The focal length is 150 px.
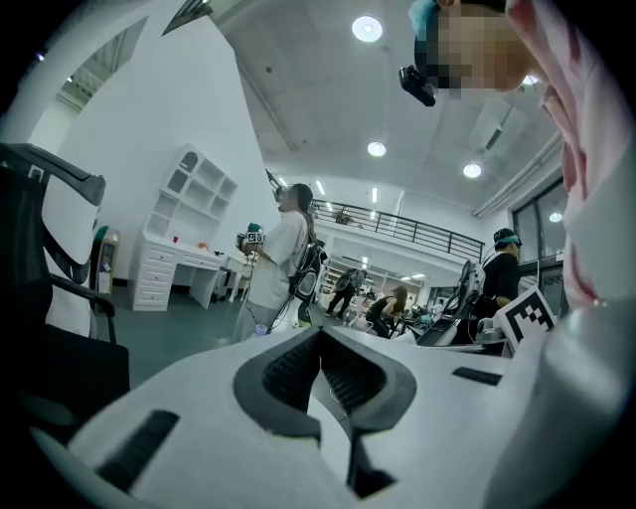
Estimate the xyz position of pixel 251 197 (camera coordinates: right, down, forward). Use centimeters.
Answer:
(-121.1, -103.0, 254.2)

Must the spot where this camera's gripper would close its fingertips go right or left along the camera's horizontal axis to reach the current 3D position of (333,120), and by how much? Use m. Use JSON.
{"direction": "right", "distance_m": 0.519}

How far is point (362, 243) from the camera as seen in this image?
4.545 m

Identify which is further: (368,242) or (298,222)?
(368,242)

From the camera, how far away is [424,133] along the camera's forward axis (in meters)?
3.197

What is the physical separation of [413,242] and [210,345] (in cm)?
535.1

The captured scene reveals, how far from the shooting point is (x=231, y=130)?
1665 millimetres

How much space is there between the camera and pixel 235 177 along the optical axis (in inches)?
81.17

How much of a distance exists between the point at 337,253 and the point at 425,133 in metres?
5.402

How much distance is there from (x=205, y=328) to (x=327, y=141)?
6458 millimetres

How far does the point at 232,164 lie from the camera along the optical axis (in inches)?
75.81

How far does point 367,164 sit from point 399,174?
1278mm

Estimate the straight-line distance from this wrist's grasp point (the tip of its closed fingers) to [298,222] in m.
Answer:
0.828

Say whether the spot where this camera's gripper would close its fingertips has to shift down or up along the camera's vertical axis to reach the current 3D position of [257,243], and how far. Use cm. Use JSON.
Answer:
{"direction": "up", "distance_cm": 11.5}

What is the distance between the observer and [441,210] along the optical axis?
4509mm

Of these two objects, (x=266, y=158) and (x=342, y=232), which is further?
(x=266, y=158)

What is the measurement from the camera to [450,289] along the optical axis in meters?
5.055

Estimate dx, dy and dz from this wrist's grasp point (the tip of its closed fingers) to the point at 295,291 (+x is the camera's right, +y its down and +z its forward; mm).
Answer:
(-144, 189, 799)

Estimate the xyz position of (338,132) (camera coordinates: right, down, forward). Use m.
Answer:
(0.733, -4.228, 4.391)

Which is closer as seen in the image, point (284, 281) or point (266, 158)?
point (284, 281)

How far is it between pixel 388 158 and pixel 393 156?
0.663 ft

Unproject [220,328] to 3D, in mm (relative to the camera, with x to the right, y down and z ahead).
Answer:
(-1145, 892, 1468)

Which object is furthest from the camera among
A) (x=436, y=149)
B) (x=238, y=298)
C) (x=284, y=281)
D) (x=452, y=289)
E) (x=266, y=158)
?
(x=266, y=158)

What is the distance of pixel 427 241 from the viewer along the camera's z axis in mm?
4172

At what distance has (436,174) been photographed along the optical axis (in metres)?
4.224

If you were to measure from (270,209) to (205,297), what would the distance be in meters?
2.206

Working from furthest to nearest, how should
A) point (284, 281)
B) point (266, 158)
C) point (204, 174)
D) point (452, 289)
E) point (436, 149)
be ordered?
point (266, 158)
point (452, 289)
point (436, 149)
point (204, 174)
point (284, 281)
